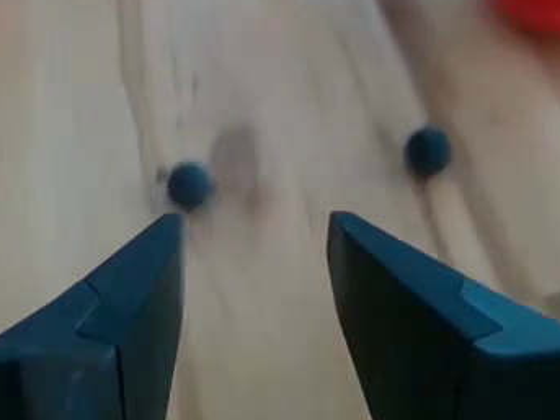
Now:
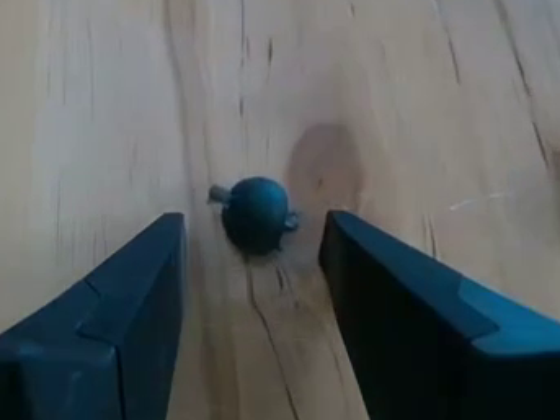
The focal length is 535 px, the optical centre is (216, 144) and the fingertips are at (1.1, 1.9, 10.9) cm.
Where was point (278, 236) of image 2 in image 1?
[205, 199]
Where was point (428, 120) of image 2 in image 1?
[299, 117]
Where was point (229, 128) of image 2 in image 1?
[170, 138]
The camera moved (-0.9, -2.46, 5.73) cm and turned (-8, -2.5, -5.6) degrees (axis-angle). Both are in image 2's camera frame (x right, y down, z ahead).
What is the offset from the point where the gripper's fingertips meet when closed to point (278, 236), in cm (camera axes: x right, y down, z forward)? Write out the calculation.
Match in image 1: (205, 199)
Lens distortion: small
With the camera's turn undone = (205, 199) rotated by (8, 2.5, 5.6) degrees = (227, 124)
Disparity in y = 124 - 236 = -112 px
Pixels from centre = 124 - 144 = -20 px
Depth = (focal length · move down - pixels from centre · move ahead) / disparity = (535 · (-2.46) - (-20) · 5.73) / (-112) = (-1316.1 - (-114.6)) / (-112) = -1201.5 / (-112) = 10.7 cm
Right of the camera = (x - centre x) · depth / focal length = (278 - 216) · 10.7 / 535 = 1.2 cm
Down from the camera = (y - centre y) · depth / focal length = (236 - 144) · 10.7 / 535 = 1.8 cm
From the fingertips = (right, down, depth) - fingertips = (1.2, 1.8, 10.7) - (1.1, 1.9, 10.9) = (0.1, -0.1, -0.2) cm
Would the fingertips close on that exact spot? yes
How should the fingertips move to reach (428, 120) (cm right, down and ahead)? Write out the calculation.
Match in image 1: (299, 117)
Lens distortion: small
With the camera's turn undone = (299, 117) rotated by (8, 2.5, 5.6) degrees = (331, 50)
Disparity in x = 331 - 428 = -97 px
Pixels from centre = 331 - 216 = 115 px
Depth = (focal length · move right - pixels from centre · move ahead) / disparity = (535 · (-0.9) - 115 · 5.73) / (-97) = (-481.5 - 658.95) / (-97) = -1140.45 / (-97) = 11.8 cm
Right of the camera = (x - centre x) · depth / focal length = (428 - 216) · 11.8 / 535 = 4.7 cm
Down from the camera = (y - centre y) · depth / focal length = (120 - 144) · 11.8 / 535 = -0.5 cm
From the fingertips = (right, down, depth) - fingertips = (4.7, -0.5, 11.8) - (1.1, 1.9, 10.9) = (3.6, -2.4, 0.9) cm
Would the fingertips close on that exact spot? no
